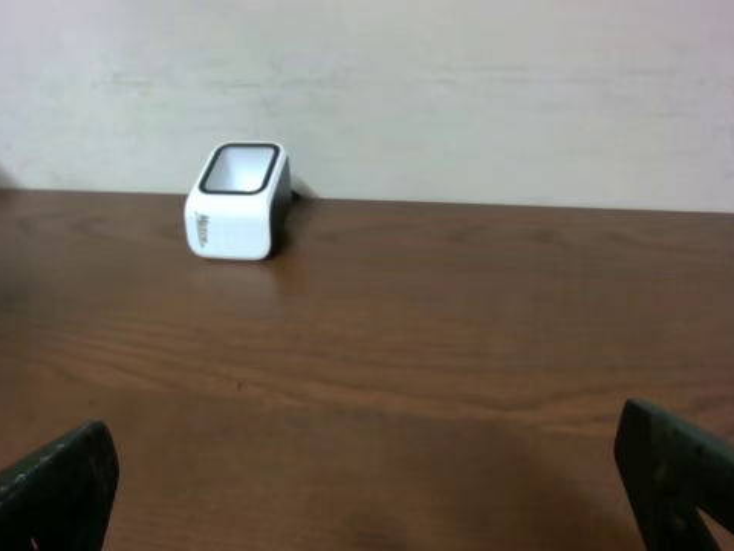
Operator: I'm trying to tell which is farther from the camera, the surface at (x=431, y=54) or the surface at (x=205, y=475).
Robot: Between the surface at (x=431, y=54) and the surface at (x=205, y=475), the greater distance from the camera belongs to the surface at (x=431, y=54).
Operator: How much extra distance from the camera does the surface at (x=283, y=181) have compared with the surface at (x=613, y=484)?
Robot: The difference in camera distance, the surface at (x=283, y=181) minus the surface at (x=613, y=484), is 24.3cm.
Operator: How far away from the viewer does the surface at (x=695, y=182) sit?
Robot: From the lens, the surface at (x=695, y=182) is about 56.0cm away.
